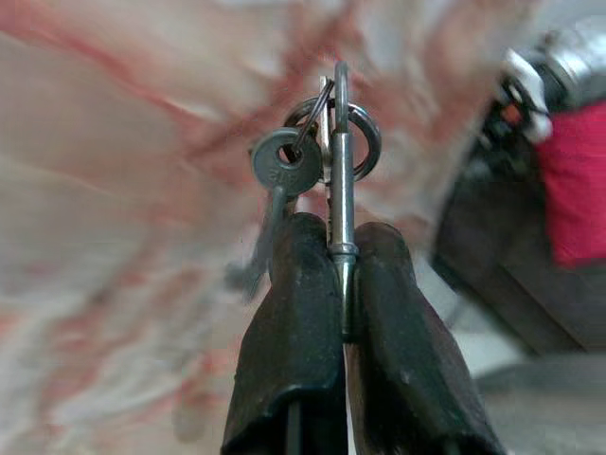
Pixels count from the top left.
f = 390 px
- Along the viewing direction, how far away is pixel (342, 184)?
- Roughly 9.1 cm.
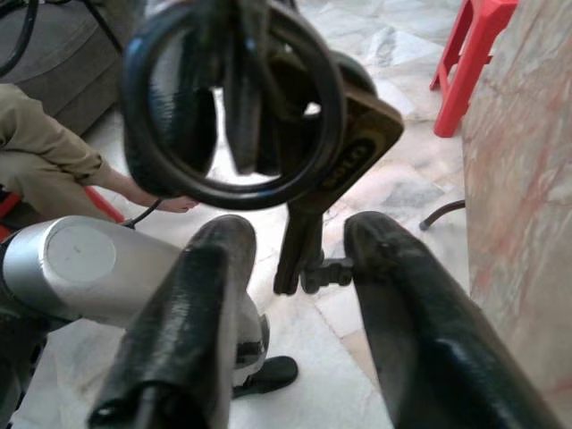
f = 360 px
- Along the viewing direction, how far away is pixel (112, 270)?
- Roughly 28.9 cm.
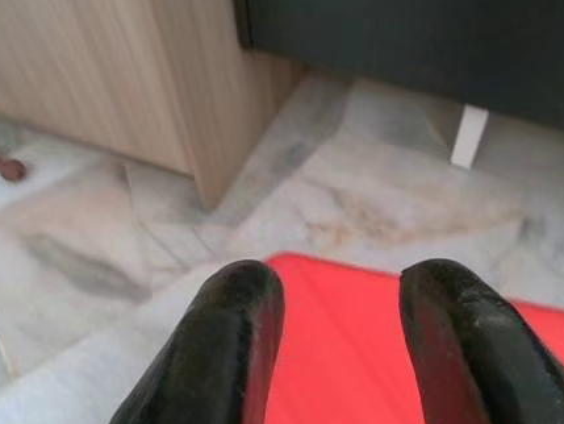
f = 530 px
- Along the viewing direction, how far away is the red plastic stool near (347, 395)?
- Roughly 26.7 cm.
